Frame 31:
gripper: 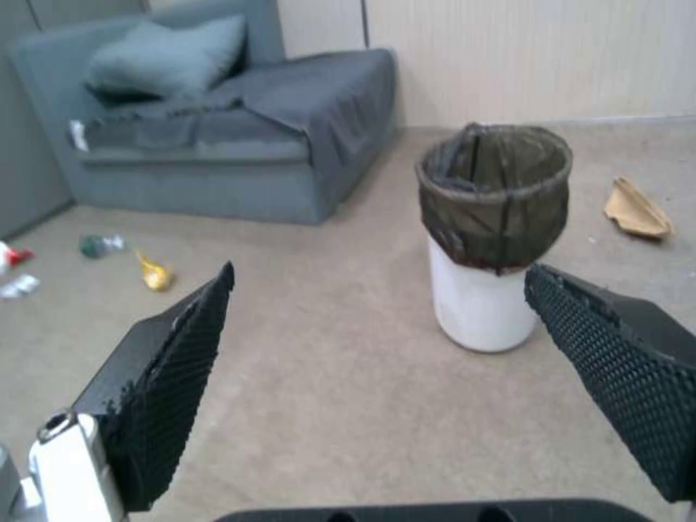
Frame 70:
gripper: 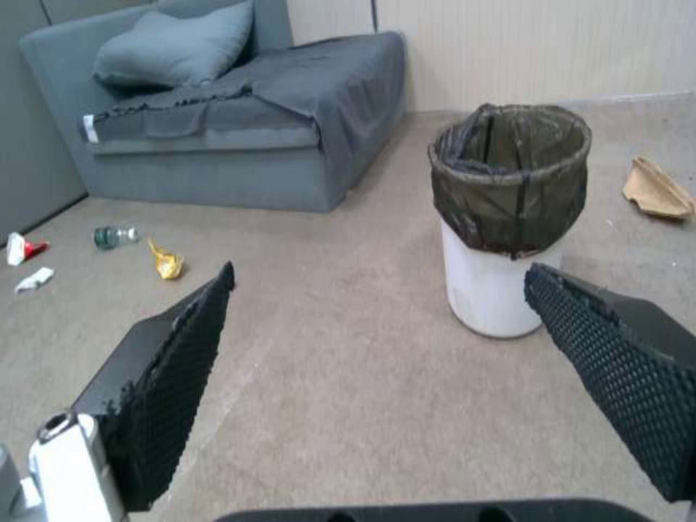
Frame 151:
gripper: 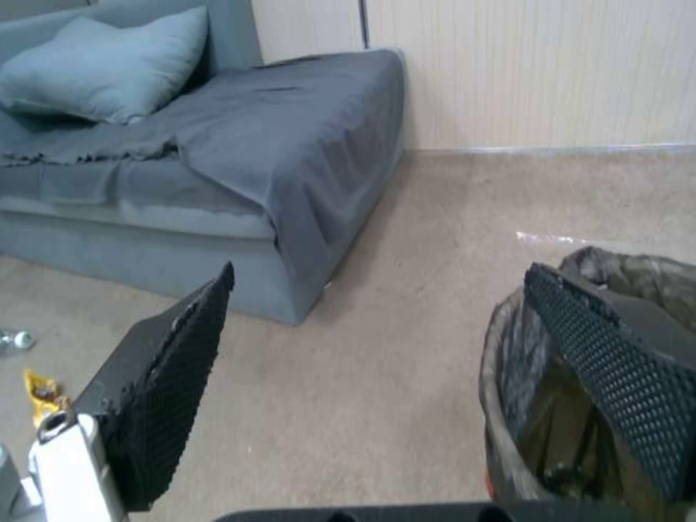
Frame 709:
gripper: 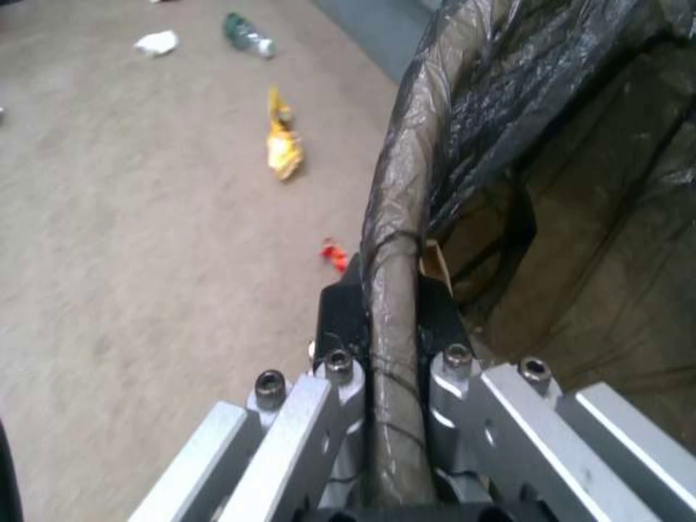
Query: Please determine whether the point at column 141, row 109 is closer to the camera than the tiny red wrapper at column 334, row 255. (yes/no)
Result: no
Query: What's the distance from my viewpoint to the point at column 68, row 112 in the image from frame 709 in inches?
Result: ~33.6 in
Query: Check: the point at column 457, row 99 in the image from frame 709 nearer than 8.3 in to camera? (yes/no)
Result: yes
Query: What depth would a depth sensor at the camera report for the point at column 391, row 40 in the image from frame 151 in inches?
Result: ~46.9 in
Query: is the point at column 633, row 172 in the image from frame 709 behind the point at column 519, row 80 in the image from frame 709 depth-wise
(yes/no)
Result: yes
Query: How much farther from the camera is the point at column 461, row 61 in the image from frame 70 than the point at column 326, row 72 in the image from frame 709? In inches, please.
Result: 24.4 in
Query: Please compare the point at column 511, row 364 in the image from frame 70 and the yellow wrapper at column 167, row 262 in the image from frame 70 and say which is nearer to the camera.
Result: the point at column 511, row 364 in the image from frame 70
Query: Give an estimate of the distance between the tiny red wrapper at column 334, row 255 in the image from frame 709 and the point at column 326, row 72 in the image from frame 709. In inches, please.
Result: ~18.6 in
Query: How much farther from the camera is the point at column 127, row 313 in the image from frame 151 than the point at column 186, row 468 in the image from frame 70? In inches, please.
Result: 14.8 in
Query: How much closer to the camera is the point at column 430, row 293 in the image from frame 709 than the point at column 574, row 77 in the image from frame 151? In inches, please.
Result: 35.9 in
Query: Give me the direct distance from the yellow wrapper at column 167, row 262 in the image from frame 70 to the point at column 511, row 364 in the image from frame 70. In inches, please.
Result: ~37.0 in
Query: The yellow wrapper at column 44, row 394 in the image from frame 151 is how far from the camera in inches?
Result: ~28.9 in
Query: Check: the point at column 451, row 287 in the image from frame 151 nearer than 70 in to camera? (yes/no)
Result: yes
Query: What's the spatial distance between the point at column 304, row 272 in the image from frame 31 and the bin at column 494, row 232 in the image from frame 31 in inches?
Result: ~21.2 in
